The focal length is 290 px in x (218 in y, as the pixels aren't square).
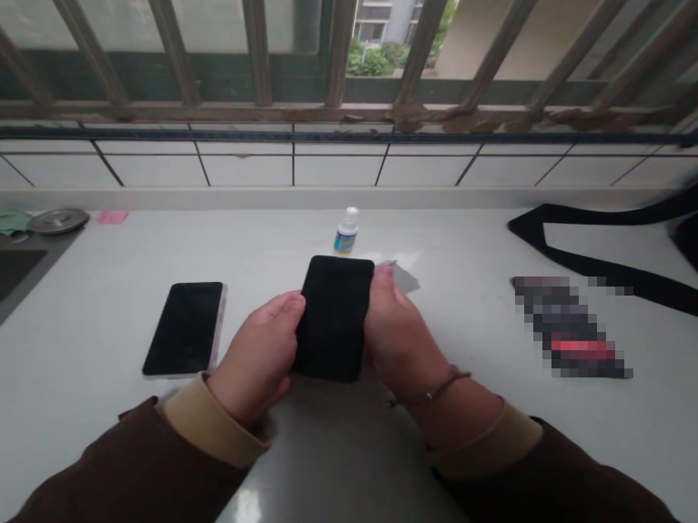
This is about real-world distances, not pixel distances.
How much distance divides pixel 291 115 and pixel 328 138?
2.65 inches

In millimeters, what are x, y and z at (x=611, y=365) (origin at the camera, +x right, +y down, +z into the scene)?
(276, 146, 380)

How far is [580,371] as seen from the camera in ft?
1.268

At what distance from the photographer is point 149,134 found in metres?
0.365

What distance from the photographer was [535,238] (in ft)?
1.851

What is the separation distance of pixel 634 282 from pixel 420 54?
52.1cm

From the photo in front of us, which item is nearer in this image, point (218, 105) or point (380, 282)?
point (380, 282)

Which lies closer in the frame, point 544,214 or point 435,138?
point 435,138

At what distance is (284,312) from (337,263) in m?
0.096

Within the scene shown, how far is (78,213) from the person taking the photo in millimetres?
433

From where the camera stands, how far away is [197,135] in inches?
14.97

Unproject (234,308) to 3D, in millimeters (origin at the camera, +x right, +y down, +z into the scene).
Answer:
(-154, 81, 374)

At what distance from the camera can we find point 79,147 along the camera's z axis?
0.364 metres

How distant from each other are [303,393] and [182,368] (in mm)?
128

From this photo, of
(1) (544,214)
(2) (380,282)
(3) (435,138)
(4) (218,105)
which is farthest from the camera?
(1) (544,214)

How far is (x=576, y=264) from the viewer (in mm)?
524

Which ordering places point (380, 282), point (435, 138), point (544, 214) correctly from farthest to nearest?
point (544, 214) → point (435, 138) → point (380, 282)

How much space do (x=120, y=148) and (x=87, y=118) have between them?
5.9cm

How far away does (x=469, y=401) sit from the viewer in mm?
253

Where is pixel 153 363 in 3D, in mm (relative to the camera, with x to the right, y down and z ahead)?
(-206, 142, 292)

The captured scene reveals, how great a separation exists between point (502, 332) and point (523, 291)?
94mm

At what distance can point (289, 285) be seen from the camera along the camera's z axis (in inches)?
16.20
